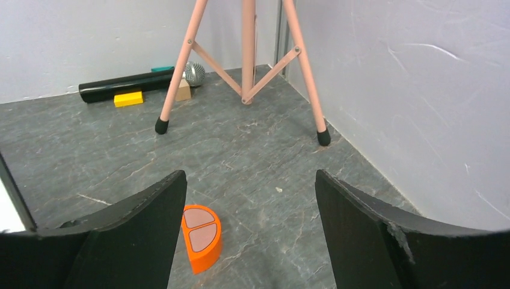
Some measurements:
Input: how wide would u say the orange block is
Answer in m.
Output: 0.036 m
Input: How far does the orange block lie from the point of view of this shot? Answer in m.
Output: 0.267 m
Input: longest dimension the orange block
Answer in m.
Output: 0.064 m
